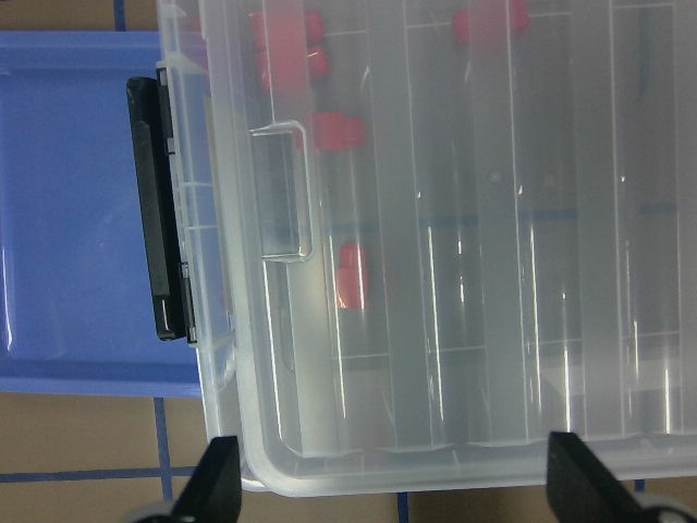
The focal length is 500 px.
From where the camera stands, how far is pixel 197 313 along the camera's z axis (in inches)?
12.61

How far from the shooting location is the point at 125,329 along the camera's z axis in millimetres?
498

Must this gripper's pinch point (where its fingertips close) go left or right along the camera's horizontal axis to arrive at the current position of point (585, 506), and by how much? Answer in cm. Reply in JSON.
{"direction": "right", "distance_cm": 4.4}

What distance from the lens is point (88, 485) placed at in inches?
20.43

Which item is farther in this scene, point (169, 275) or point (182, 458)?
point (182, 458)

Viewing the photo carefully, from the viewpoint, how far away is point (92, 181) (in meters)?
0.484

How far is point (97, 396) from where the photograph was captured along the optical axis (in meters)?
0.507

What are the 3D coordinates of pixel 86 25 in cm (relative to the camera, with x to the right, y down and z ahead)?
(-24.8, -22.3, 47.1)

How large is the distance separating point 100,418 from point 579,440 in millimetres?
502

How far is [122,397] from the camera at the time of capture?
1.659ft

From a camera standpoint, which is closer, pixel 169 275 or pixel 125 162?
pixel 169 275

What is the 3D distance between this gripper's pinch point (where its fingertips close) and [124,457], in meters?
0.452

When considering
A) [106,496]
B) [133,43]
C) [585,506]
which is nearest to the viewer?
[585,506]

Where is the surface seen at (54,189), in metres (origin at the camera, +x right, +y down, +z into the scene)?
(-0.286, -0.072, 0.486)

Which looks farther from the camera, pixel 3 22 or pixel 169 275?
pixel 3 22

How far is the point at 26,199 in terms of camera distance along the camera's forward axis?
48.8cm

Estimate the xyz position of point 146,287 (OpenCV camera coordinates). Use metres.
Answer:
(-0.200, 0.023, 0.492)

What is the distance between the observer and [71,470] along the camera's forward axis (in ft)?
1.698

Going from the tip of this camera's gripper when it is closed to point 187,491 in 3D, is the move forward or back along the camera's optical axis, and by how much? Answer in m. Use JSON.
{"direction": "back", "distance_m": 0.044}

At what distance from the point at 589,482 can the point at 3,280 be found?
0.550 metres

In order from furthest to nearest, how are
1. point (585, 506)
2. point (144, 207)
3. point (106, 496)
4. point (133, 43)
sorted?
point (106, 496) → point (133, 43) → point (144, 207) → point (585, 506)

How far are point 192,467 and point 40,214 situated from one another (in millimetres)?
293

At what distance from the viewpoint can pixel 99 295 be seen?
1.624 ft

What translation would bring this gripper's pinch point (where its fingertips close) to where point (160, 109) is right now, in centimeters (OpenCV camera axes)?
(-13.2, -15.4, 15.7)

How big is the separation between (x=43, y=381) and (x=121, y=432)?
0.293 ft

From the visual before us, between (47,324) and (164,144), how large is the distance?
288 millimetres

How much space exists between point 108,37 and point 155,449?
1.303 ft
